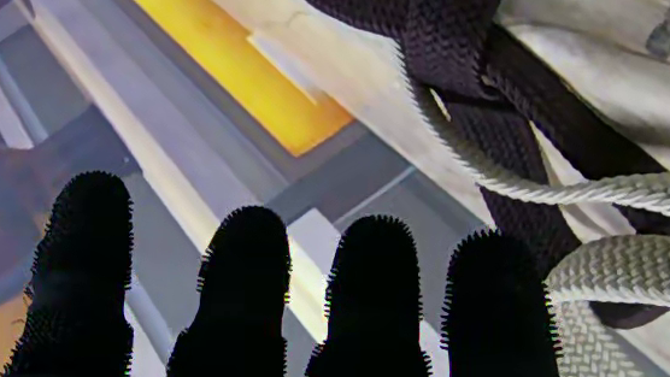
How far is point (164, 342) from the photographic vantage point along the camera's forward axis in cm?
51.1

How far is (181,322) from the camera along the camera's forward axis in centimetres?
51.7

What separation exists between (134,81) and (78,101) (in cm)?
6.6

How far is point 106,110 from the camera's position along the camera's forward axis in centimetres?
65.5

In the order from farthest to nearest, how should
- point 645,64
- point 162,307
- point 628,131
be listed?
point 162,307, point 628,131, point 645,64

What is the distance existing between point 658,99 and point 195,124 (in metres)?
0.452

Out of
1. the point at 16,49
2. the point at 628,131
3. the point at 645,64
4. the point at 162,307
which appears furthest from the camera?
the point at 16,49

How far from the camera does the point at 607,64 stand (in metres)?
0.246

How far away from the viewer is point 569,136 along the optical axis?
0.850ft

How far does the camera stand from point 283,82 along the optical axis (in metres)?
0.638

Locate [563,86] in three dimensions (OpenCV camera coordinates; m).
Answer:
(0.083, -0.039, 0.271)

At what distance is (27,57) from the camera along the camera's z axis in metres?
0.726

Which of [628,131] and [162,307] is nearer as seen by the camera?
[628,131]

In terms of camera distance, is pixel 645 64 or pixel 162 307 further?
pixel 162 307

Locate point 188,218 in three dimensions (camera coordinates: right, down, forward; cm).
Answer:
(-12.9, 2.7, 56.9)

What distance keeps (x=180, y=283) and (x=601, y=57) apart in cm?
38.3

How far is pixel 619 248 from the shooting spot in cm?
24.3

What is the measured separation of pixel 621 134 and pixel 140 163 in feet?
1.460

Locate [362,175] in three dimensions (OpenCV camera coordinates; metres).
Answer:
(0.019, -0.012, 0.573)

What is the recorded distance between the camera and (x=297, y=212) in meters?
0.559

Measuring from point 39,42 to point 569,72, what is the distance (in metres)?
0.655

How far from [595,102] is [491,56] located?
42 mm
